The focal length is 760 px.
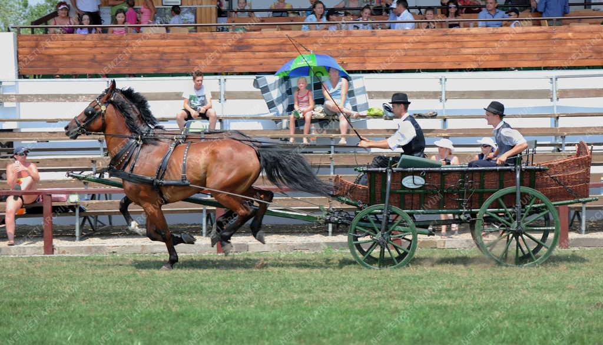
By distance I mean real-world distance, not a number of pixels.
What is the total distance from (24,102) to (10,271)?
314 inches

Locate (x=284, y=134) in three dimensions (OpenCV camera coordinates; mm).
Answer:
(-304, -671, 13391)

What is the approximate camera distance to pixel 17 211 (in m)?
11.6

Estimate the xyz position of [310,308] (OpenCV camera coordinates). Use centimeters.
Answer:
(7, 110, 621)

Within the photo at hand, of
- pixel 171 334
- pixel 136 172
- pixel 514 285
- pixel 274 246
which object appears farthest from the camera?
pixel 274 246

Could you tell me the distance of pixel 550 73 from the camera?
15812 mm

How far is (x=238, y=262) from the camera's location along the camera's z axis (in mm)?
9055

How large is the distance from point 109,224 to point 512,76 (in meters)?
8.35

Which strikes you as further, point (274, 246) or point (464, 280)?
point (274, 246)

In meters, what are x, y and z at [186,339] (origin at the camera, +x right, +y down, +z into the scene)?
(-0.81, 1.18, 5.41)

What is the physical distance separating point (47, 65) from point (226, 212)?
8.58 m

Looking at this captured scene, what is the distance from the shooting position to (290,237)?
1195cm

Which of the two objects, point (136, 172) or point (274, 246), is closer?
point (136, 172)

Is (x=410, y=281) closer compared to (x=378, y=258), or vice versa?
(x=410, y=281)

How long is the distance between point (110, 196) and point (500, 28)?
8586 millimetres

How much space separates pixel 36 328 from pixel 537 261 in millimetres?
5128

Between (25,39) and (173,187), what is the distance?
8993 mm

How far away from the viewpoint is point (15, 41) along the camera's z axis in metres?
15.7

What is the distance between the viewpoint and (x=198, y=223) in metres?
13.8

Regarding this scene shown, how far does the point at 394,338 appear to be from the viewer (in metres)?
5.38

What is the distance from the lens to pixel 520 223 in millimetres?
8062

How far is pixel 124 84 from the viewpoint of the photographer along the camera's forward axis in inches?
614

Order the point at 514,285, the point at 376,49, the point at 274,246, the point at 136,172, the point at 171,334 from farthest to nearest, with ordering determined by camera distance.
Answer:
the point at 376,49
the point at 274,246
the point at 136,172
the point at 514,285
the point at 171,334
